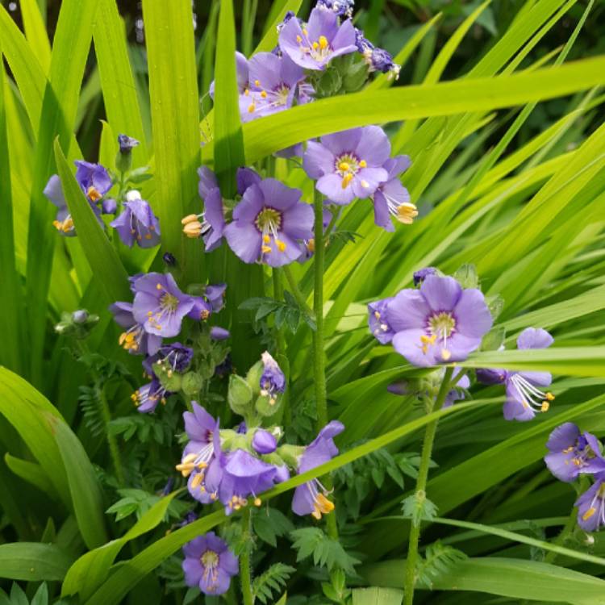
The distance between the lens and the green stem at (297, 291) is 0.32m.
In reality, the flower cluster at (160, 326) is 0.03m wide.
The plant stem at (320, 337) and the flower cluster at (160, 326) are 0.05m apart.
